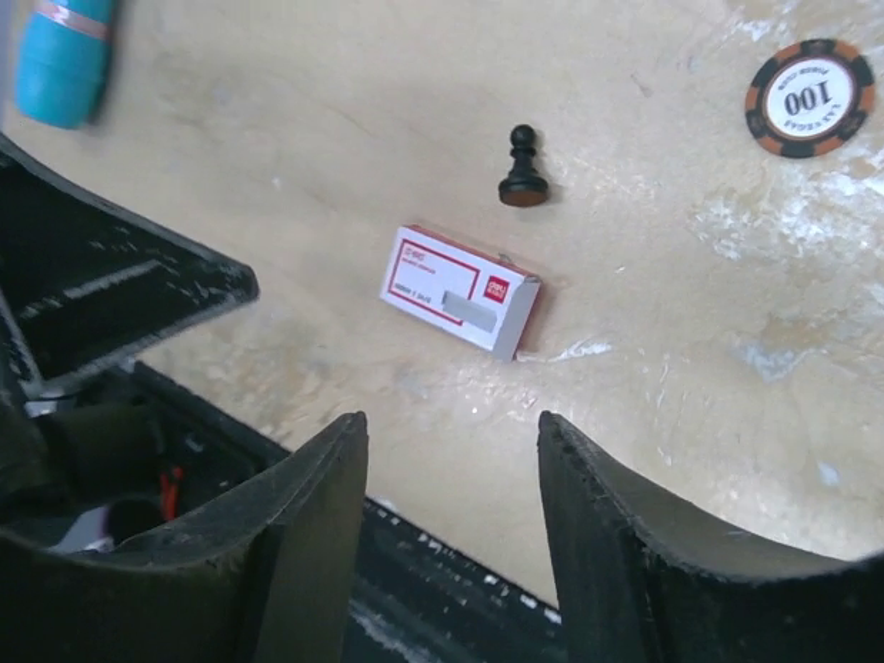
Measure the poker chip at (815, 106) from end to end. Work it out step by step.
Physical size ≈ 4.0 cm
Edges: (777, 52), (842, 143)
Size in the image = sqrt((842 - 777)^2 + (143 - 52)^2) = 112 px
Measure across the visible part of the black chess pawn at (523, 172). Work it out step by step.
Physical size ≈ 3.4 cm
Edges: (523, 125), (523, 206)
Size in the image = 206 - 125 = 81 px
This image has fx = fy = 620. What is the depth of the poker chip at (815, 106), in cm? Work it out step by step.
Distance from the camera = focal length * physical size / size in the image = 620 * 4.0 / 112 = 22.1 cm
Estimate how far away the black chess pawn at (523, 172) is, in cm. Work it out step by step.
Distance from the camera = focal length * physical size / size in the image = 620 * 3.4 / 81 = 26.0 cm
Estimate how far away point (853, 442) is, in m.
0.222
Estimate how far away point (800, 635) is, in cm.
4.3
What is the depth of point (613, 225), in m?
0.255
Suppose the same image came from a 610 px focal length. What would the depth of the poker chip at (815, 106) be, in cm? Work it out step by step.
Distance from the camera = focal length * physical size / size in the image = 610 * 4.0 / 112 = 21.8 cm
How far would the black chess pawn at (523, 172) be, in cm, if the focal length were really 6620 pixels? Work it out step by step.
Distance from the camera = focal length * physical size / size in the image = 6620 * 3.4 / 81 = 277.9 cm
